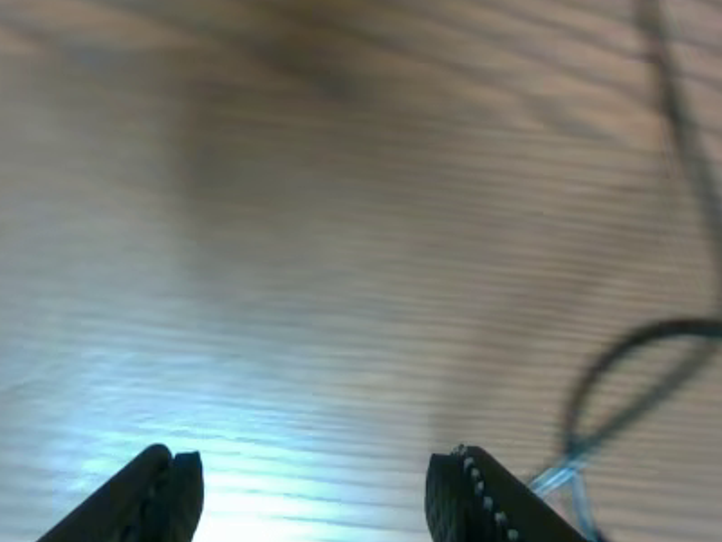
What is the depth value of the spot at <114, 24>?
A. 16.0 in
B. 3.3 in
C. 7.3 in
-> C. 7.3 in
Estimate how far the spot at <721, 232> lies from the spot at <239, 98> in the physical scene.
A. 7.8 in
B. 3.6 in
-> A. 7.8 in
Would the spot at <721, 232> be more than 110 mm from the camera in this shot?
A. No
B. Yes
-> B. Yes
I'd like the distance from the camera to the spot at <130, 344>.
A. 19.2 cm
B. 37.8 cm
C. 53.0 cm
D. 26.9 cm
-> A. 19.2 cm
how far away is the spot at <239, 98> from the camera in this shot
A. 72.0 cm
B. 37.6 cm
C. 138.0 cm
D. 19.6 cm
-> D. 19.6 cm
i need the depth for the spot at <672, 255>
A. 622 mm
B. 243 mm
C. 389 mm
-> B. 243 mm
